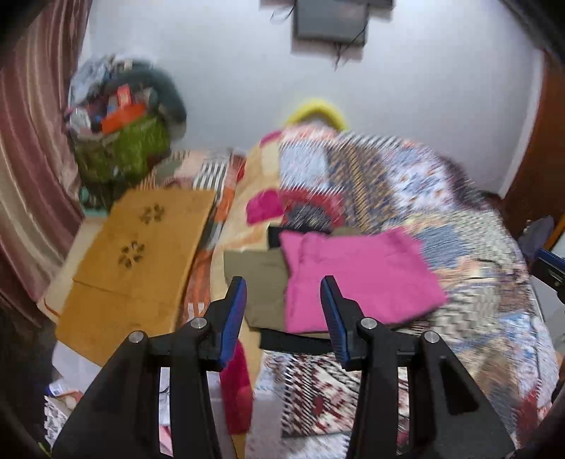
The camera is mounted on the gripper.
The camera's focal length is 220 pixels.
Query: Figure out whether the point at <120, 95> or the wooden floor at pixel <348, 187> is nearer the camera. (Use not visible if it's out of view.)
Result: not visible
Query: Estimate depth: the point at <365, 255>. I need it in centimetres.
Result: about 35 cm
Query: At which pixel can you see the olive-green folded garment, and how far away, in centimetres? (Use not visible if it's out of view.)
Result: <257, 278>, 33 cm
